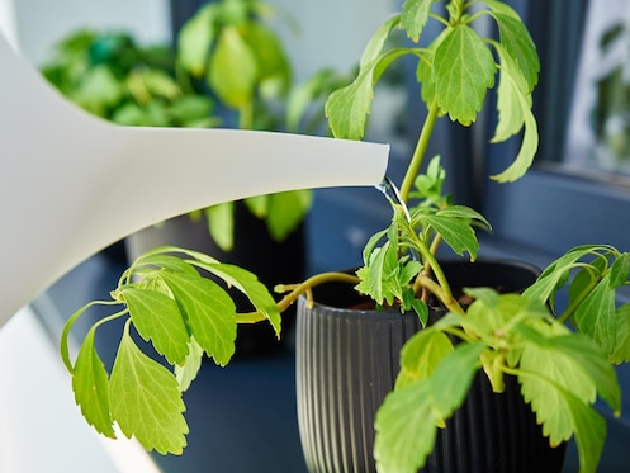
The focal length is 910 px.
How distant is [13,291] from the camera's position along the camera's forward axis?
423 mm

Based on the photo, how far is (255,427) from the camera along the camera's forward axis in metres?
0.79

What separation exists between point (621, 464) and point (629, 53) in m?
0.37

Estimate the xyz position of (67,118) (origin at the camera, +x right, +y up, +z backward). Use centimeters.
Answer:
(-11, 5, -41)

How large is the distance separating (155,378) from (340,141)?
0.15m

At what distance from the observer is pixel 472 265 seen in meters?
0.59

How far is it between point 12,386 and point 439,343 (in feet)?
2.97

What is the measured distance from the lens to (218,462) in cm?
73

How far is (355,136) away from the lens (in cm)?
48

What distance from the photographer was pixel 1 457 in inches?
52.5

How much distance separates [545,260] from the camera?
857mm

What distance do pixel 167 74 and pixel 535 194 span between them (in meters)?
0.82

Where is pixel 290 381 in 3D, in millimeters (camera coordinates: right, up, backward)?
(-23, -141, -888)

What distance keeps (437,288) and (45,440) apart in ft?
2.07

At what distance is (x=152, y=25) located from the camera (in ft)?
5.82

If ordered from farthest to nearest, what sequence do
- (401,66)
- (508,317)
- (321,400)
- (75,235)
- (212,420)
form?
(401,66) → (212,420) → (321,400) → (75,235) → (508,317)

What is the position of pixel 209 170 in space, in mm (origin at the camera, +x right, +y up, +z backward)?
(-52, 33, -453)

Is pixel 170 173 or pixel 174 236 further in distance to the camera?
pixel 174 236

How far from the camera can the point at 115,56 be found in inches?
51.8

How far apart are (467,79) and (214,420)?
47 cm

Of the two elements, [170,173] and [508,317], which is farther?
[170,173]

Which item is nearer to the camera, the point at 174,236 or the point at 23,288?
the point at 23,288

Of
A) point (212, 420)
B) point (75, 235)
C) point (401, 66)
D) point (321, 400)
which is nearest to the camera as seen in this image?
point (75, 235)
